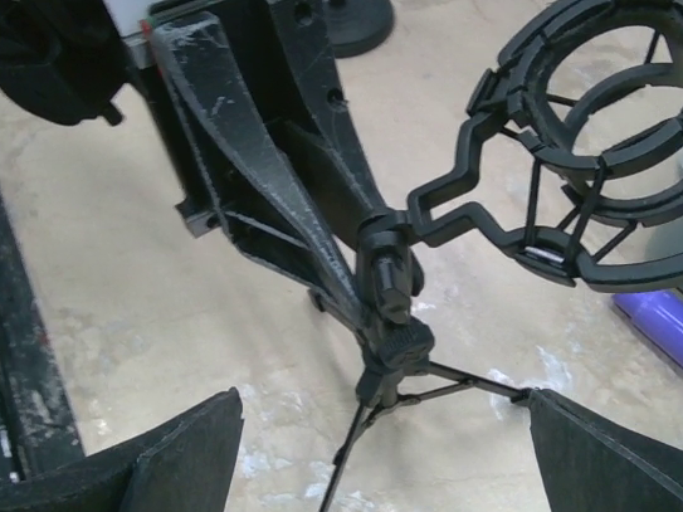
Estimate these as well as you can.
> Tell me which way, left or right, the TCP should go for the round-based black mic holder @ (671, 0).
right
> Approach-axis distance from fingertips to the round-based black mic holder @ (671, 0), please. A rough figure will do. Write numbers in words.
six centimetres
